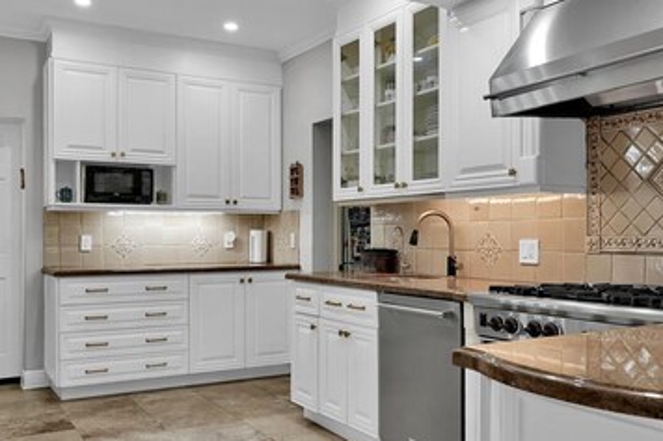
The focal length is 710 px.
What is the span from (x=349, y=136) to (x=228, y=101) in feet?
5.34

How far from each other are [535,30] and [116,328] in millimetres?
3498

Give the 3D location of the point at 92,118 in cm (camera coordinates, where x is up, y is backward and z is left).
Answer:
(74, -526, 175)

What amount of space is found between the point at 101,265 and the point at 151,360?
0.94 m

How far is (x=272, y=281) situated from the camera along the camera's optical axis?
568 cm

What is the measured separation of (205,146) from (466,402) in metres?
3.49

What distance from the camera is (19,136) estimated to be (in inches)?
219

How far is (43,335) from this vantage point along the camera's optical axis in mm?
5392

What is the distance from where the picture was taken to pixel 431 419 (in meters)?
3.13

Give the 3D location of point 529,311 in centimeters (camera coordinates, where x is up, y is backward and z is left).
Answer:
(-35, -264, -75)

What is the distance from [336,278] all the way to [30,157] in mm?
2834

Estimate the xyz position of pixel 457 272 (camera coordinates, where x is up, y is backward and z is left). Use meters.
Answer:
(-0.30, -4.06, -0.72)

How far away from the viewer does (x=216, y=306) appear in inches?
214

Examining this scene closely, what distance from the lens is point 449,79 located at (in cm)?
371

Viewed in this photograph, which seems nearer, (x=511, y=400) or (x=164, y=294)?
(x=511, y=400)

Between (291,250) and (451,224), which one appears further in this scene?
(291,250)

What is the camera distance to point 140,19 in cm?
519

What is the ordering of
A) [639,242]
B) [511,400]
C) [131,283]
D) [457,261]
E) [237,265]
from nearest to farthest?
[511,400], [639,242], [457,261], [131,283], [237,265]

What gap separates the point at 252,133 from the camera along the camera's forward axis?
5.94 meters

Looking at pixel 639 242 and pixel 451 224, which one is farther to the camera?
pixel 451 224

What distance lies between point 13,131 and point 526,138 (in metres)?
4.08

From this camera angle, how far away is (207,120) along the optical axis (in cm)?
575

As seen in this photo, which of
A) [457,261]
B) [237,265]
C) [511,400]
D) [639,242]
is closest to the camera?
[511,400]
